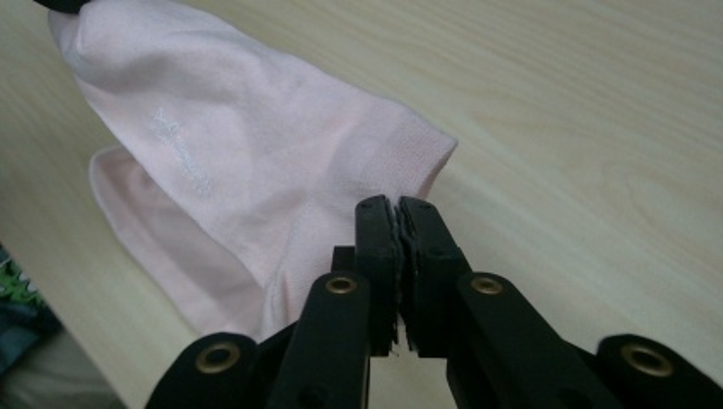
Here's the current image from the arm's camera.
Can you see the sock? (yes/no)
Yes.
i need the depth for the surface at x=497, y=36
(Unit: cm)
Approximately 24.5 centimetres.
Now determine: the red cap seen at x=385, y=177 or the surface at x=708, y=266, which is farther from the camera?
I'd need a view that shows the red cap, and this one doesn't.
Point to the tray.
I don't see the tray anywhere in the frame.
